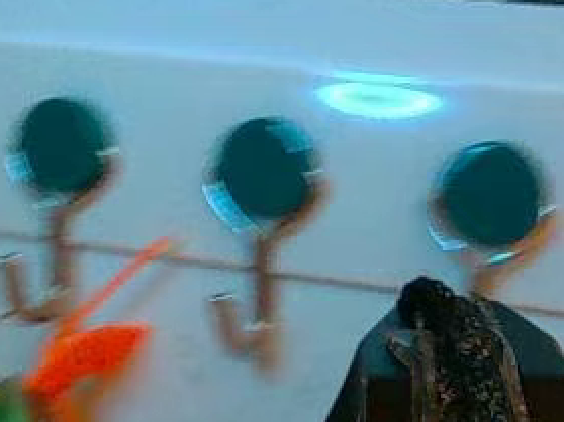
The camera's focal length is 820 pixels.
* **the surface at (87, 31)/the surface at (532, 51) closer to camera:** surface at (532, 51)
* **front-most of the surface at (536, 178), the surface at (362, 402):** surface at (362, 402)
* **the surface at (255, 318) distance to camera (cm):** 16
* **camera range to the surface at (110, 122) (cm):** 17
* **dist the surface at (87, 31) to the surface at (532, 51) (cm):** 9
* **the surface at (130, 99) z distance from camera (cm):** 17
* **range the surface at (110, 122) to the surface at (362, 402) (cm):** 11
